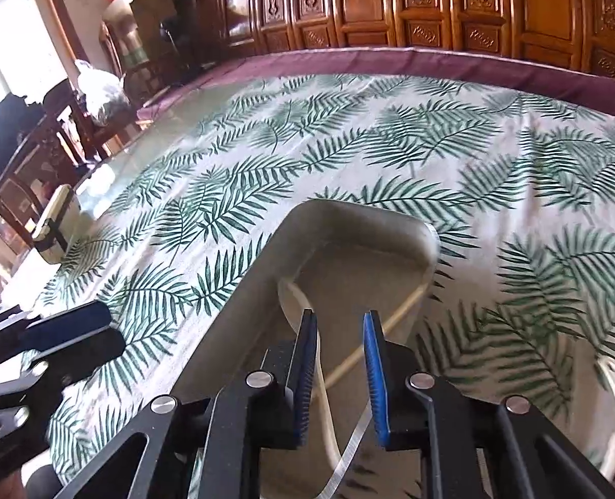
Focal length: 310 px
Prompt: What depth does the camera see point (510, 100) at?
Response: About 37.4 centimeters from the camera.

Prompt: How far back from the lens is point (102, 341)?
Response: Roughly 12.3 centimeters from the viewpoint.

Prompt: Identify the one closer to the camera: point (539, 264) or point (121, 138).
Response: Point (539, 264).

